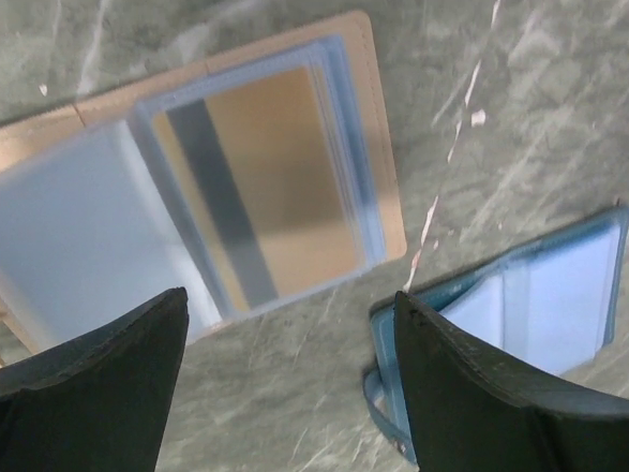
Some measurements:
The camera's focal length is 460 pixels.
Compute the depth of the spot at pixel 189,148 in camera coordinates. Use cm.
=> approximately 16.5 cm
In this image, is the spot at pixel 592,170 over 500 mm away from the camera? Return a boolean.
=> false
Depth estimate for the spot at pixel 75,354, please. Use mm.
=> approximately 89 mm
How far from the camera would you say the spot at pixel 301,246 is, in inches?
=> approximately 7.8 in
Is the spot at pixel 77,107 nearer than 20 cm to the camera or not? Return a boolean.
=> true
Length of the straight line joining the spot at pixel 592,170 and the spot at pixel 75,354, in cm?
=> approximately 24.4 cm
